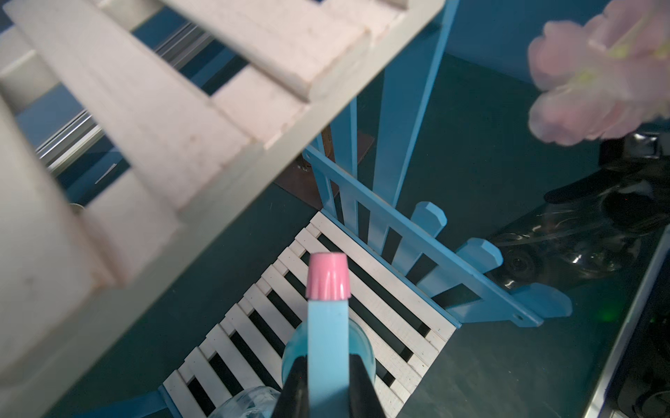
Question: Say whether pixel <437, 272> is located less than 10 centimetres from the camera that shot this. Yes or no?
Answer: no

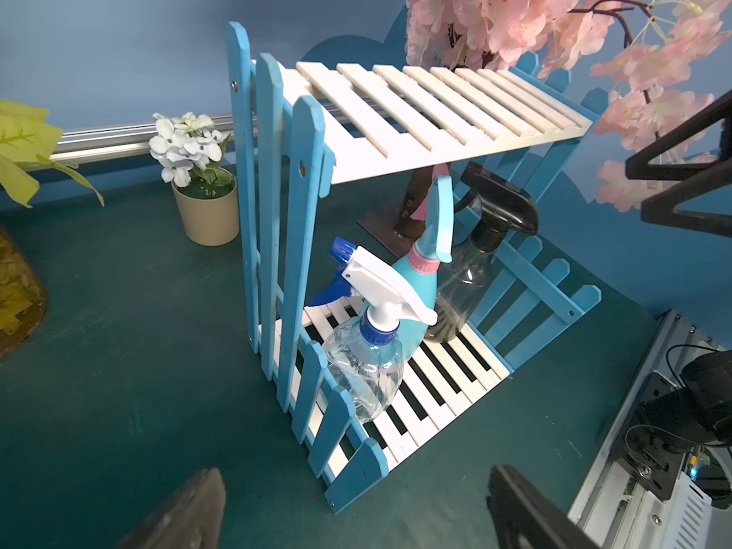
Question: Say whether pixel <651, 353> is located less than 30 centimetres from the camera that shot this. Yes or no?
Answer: no

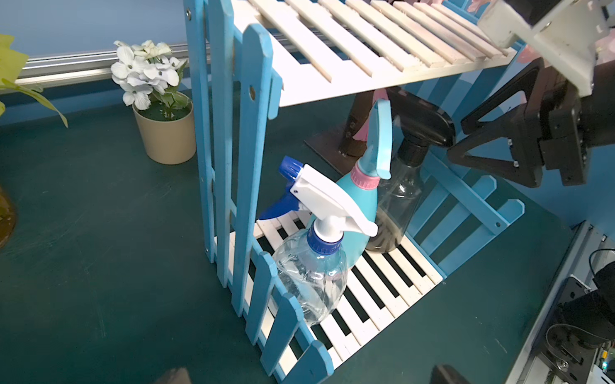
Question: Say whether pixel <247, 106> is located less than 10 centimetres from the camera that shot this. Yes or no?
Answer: no

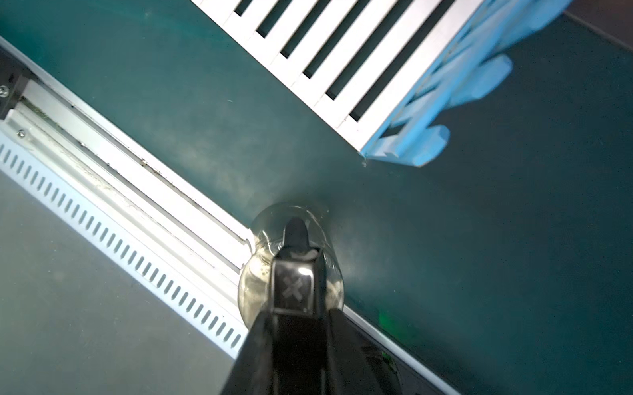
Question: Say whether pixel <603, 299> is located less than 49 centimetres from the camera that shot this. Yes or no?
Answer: yes

